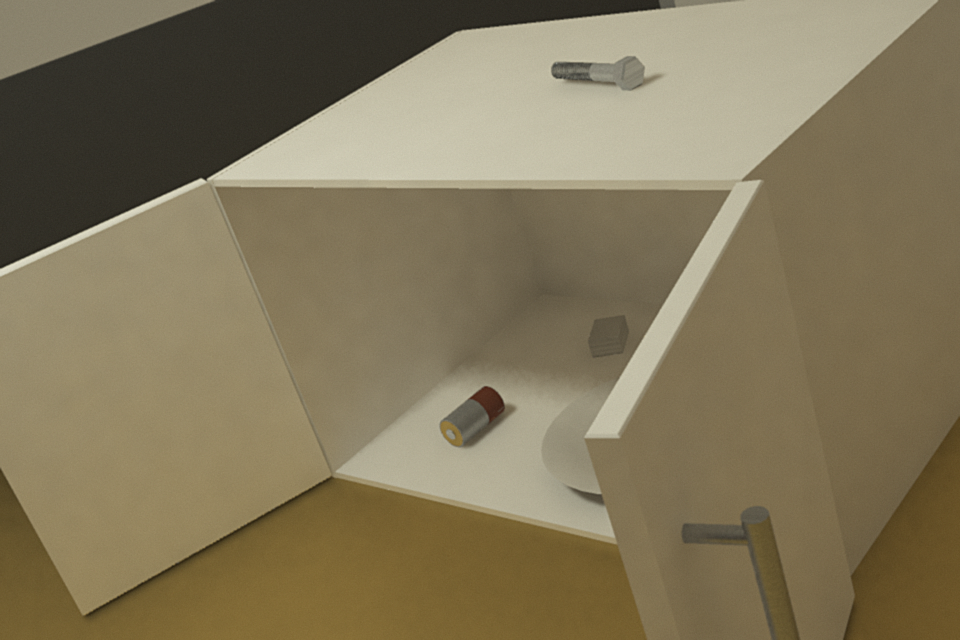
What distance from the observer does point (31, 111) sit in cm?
140.6

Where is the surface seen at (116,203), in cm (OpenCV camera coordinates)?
(-42.3, -13.6, 146.8)

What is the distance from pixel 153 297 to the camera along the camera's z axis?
90.7 cm

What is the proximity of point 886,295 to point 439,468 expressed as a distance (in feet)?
1.230

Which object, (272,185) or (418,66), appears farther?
(418,66)

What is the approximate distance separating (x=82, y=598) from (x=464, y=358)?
0.375m

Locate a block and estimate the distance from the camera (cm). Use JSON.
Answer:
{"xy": [608, 336], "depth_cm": 103.9}

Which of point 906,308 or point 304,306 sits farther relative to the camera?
point 304,306

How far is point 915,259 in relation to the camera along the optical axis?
2.526ft

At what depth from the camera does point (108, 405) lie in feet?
2.987

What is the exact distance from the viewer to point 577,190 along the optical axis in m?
1.092

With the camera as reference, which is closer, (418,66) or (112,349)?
(112,349)

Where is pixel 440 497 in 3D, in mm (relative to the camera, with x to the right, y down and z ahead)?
(-29, 131, 933)

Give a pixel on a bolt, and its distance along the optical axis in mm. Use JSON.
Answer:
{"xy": [616, 73], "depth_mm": 790}

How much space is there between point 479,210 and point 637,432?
673mm

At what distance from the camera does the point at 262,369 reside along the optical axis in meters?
0.962

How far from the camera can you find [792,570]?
2.020 feet

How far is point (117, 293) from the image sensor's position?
893 mm

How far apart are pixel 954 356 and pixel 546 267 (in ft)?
1.406
